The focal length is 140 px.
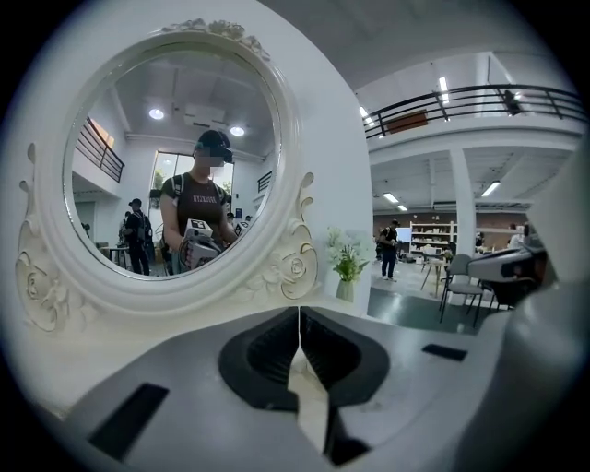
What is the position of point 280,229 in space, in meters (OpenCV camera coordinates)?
(-0.031, -0.015, 0.273)

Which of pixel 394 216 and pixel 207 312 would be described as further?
pixel 394 216

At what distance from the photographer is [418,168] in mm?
2158

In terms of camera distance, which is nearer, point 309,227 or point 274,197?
point 274,197

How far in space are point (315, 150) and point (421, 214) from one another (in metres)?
5.873

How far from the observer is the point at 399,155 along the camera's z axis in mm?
1947

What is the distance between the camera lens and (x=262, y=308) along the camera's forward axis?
0.263 m

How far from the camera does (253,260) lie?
0.783 feet

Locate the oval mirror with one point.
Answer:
(175,175)

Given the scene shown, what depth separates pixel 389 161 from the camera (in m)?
2.149

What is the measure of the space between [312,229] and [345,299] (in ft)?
0.747

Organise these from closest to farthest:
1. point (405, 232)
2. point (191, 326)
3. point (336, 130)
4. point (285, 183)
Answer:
point (191, 326) < point (285, 183) < point (336, 130) < point (405, 232)

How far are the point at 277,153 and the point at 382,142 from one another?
2.914m

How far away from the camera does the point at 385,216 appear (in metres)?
4.500

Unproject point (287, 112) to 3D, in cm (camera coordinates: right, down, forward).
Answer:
(-2.2, -30.1, 27.0)

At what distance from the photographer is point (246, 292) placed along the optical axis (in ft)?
0.799

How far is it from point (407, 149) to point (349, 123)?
228.4cm

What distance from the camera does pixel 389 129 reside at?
83.67 inches
